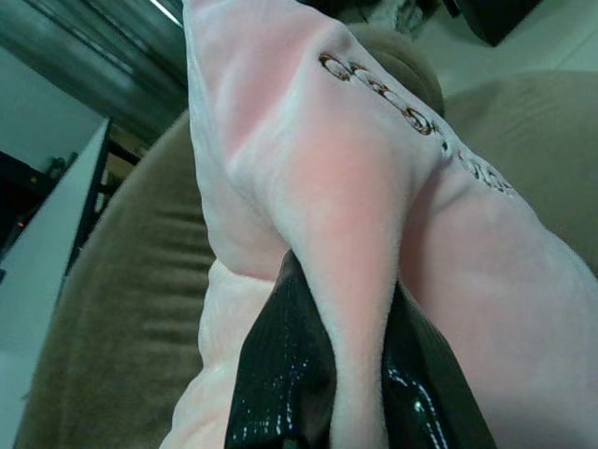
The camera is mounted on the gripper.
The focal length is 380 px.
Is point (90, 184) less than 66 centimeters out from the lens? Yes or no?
No
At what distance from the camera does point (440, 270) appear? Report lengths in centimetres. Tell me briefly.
Judging by eye, point (440, 270) is 11.0 centimeters from the camera.
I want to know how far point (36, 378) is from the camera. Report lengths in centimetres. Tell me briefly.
The depth of point (36, 378) is 46.6 centimeters.
